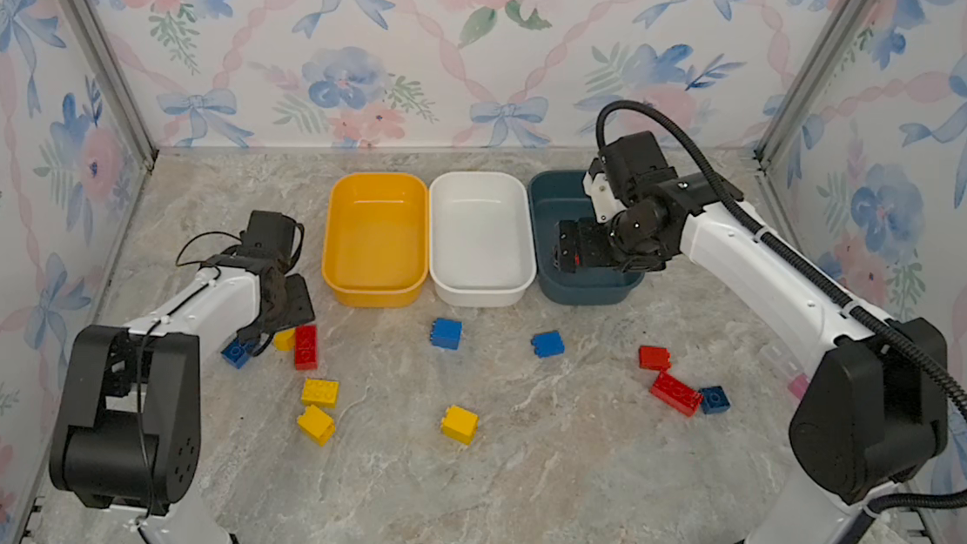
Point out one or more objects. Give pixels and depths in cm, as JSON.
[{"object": "small red lego brick", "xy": [648, 358], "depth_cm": 96.3}, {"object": "white plastic bin", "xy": [481, 252], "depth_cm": 107.7}]
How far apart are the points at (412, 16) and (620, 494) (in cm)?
76.7
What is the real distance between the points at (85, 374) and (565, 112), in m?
0.941
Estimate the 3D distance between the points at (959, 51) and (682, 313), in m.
0.493
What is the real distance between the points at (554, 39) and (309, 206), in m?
0.509
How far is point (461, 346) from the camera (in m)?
0.979
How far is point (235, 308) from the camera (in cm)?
63.9
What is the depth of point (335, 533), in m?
0.813
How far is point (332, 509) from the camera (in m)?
0.832
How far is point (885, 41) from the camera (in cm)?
96.5
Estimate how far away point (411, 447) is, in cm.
88.5
